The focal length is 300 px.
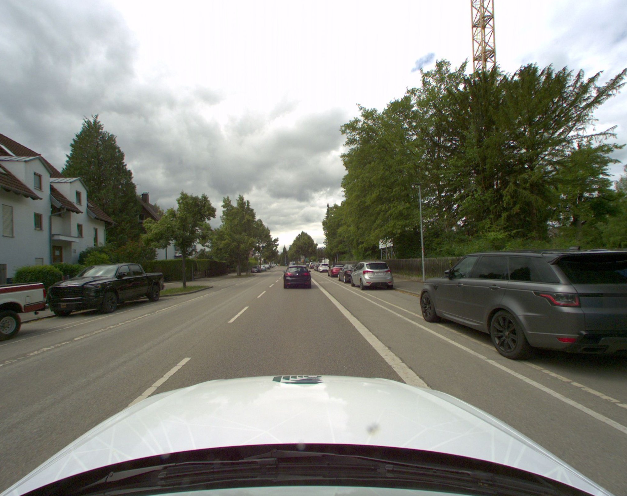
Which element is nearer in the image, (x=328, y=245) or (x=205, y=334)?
(x=205, y=334)

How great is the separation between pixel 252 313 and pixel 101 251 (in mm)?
18066

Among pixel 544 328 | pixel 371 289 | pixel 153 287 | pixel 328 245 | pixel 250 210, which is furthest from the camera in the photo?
pixel 328 245

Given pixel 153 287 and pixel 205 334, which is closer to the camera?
pixel 205 334

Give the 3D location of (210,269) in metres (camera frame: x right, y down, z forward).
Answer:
(-14.30, 2.92, 40.30)

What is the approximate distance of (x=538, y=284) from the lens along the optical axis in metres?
4.48

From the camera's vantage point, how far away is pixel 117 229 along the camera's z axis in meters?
30.4

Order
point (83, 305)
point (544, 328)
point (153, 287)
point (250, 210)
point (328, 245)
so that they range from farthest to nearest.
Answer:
point (328, 245), point (250, 210), point (153, 287), point (83, 305), point (544, 328)

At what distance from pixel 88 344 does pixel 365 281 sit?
1306cm

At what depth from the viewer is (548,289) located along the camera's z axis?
14.1 feet

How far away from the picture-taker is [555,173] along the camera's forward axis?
16.1 meters

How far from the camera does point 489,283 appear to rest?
17.8 feet

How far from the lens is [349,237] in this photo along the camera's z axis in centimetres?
4060

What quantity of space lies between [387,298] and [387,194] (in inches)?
449

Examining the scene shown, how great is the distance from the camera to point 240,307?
10453 mm

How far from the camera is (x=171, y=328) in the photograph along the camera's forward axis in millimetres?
7251

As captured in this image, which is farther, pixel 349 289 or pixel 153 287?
pixel 349 289

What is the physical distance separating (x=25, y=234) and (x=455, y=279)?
854 inches

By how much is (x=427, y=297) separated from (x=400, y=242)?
701 inches

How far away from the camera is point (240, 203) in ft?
131

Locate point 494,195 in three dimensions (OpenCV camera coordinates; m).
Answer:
(10.20, -2.92, 17.88)

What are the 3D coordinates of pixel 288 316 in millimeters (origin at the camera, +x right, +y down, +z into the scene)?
(-750, 1972, 8605)

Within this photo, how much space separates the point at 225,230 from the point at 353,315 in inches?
1348
